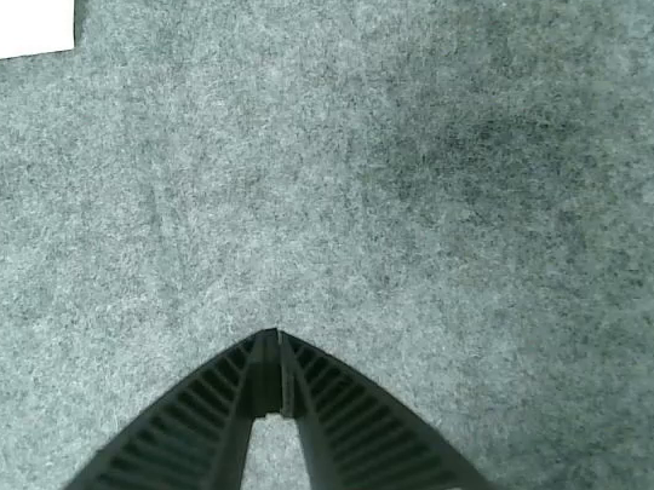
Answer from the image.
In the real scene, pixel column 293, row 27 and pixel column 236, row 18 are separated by 2.3 cm, point to point.
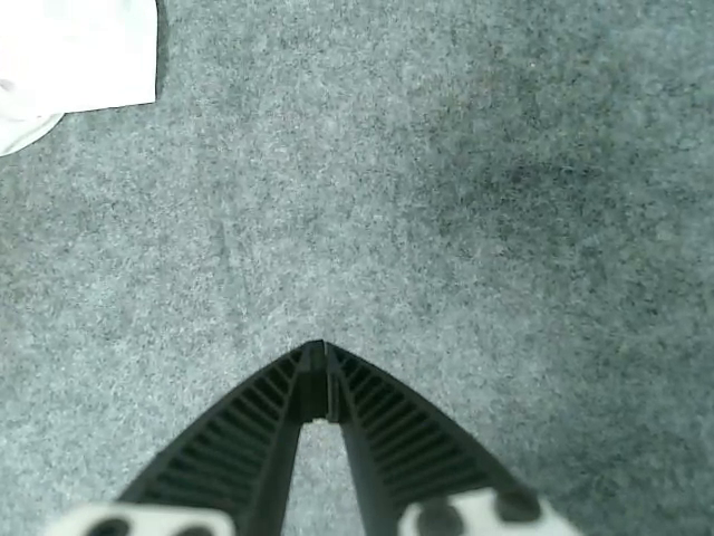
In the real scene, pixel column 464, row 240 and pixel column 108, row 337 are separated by 17.4 cm, point to point.
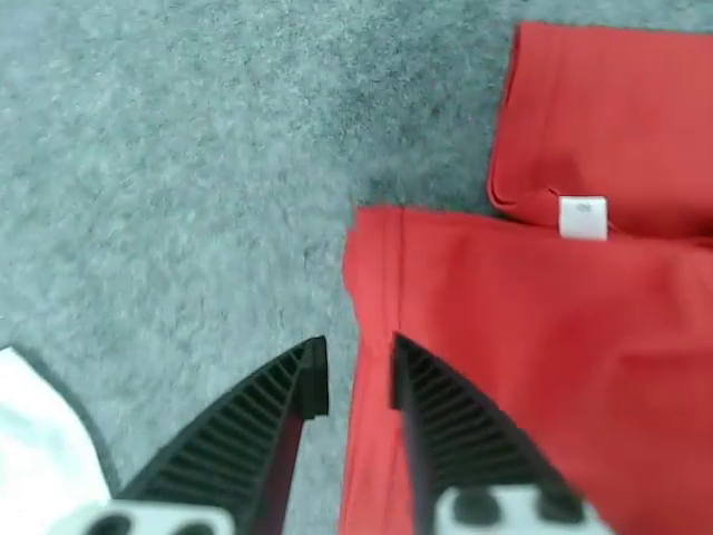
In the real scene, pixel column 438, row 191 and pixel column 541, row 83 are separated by 5.7 cm, point to point.
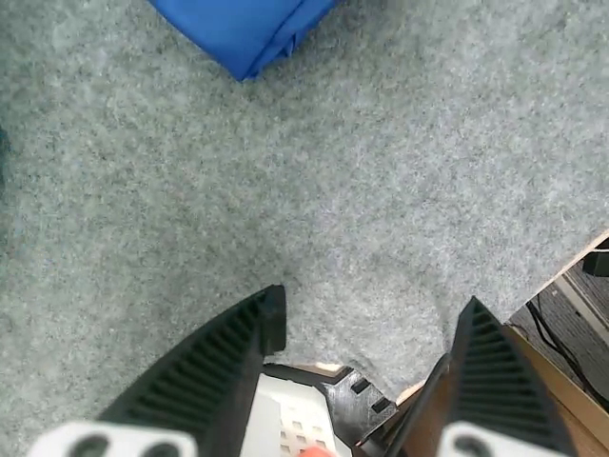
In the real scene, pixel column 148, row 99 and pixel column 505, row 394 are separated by 18.5 cm, point to point.
